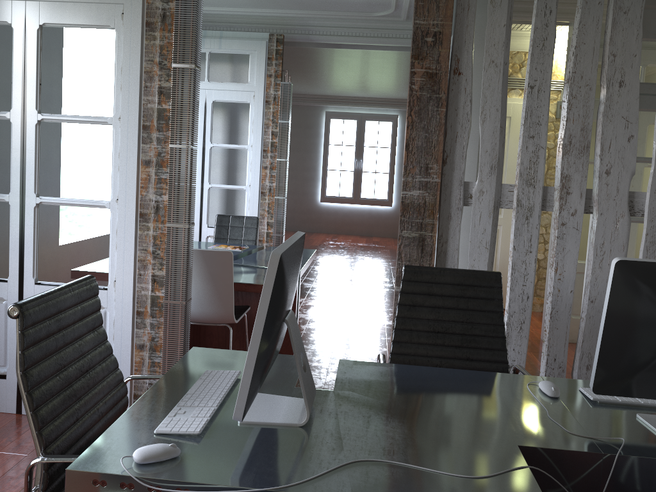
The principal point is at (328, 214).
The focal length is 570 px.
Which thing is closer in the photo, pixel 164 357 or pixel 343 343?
pixel 164 357

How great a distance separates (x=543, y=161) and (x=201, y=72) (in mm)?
4589

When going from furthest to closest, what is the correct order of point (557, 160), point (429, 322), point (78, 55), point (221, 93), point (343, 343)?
point (221, 93) > point (343, 343) > point (78, 55) > point (557, 160) > point (429, 322)

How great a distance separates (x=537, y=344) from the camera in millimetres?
4937

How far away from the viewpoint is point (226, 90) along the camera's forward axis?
5966mm

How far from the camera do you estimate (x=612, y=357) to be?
1.62 meters

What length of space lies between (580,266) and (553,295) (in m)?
2.57

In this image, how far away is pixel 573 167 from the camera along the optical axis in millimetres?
2659

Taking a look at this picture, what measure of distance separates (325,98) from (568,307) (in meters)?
10.1

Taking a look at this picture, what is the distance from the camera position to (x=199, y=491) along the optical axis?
121 centimetres

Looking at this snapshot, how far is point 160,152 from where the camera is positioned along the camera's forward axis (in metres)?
2.87

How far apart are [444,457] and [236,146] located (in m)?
4.97

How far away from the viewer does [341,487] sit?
1223 millimetres

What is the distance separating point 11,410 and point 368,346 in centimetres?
256

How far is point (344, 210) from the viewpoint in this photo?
41.1 ft

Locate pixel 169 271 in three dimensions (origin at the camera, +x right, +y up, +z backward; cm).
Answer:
(-81, -29, -289)

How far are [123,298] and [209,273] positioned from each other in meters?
0.51

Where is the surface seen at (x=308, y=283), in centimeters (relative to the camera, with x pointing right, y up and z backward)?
(-24, -85, -700)

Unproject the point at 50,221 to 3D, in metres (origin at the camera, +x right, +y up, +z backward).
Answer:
(-1.46, -0.04, -2.98)

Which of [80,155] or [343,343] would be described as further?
[343,343]

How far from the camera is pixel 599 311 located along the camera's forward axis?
2699 mm

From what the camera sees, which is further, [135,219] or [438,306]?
[135,219]

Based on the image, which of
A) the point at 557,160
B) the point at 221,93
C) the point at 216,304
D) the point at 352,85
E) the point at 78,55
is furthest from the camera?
the point at 352,85
